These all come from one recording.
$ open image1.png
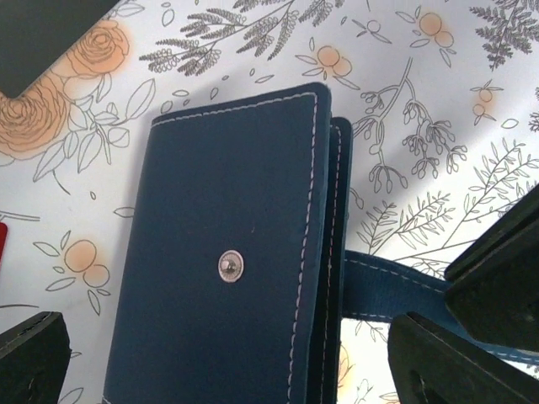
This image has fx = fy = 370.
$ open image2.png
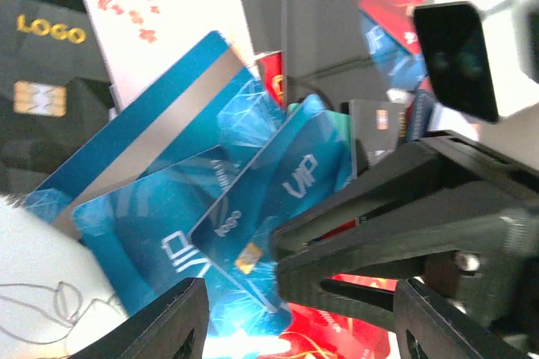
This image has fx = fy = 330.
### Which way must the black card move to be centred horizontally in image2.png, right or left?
Right.

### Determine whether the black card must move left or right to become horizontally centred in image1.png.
Right.

